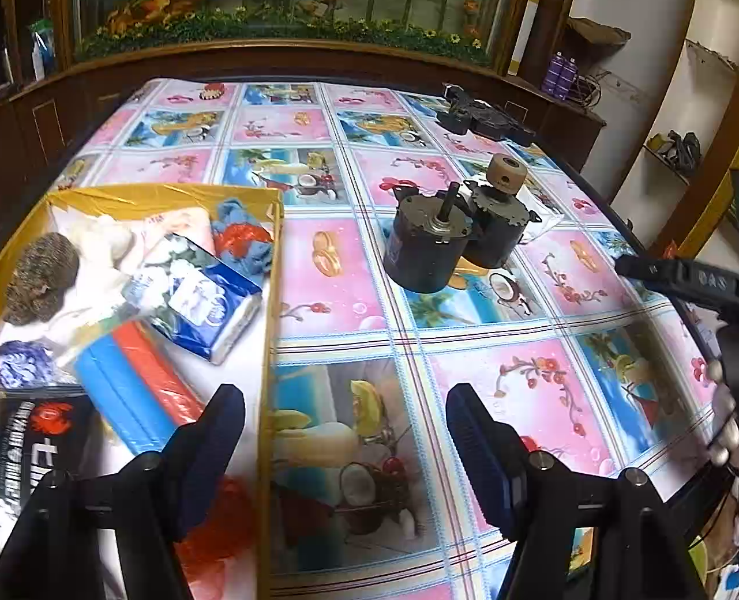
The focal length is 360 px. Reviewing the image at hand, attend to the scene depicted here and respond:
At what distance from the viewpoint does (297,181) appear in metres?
0.338

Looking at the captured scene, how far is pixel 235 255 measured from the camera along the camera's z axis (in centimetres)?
22.3

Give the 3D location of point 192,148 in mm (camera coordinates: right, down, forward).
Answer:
(-206, -179, 355)

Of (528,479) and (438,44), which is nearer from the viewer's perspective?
(528,479)

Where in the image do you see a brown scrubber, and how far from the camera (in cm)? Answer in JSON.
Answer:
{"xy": [42, 278], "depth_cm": 15.7}

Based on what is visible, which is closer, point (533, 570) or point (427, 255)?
point (533, 570)

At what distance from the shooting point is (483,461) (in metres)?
0.083

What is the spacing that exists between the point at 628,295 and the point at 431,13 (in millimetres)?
1344

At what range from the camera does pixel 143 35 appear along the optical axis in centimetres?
80.8

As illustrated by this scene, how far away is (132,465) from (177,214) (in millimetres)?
219

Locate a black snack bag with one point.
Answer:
(33, 454)

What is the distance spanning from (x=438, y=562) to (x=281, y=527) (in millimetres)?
83

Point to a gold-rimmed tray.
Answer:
(270, 275)

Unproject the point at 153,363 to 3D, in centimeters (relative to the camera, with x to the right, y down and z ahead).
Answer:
(-10.5, 3.1, 14.9)

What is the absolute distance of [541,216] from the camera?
0.394 m

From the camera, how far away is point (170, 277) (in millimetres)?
178

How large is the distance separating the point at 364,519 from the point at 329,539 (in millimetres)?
21

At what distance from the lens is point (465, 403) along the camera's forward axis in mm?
102

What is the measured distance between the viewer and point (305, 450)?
0.176m

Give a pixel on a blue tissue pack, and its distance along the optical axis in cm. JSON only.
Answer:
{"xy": [206, 310], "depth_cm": 18.2}

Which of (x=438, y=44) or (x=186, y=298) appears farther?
(x=438, y=44)
